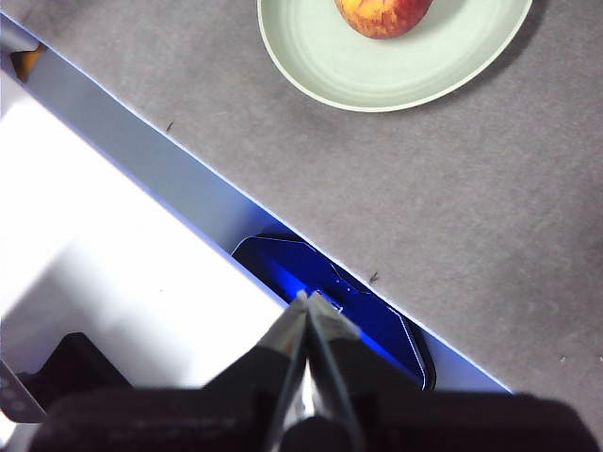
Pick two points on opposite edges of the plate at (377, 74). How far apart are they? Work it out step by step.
True span ≈ 16.1 cm
Edge pixels: (270, 56), (497, 56)
Apparent span = 497 − 270 = 227 px
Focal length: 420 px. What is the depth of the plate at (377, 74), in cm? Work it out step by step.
Distance = focal length × true span ÷ apparent span = 420 × 16.1 ÷ 227 = 29.8 cm
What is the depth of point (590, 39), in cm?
28.5
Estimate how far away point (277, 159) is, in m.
0.34
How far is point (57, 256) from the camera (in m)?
0.41
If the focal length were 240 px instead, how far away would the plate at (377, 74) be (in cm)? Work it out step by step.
Distance = focal length × true span ÷ apparent span = 240 × 16.1 ÷ 227 = 17.0 cm
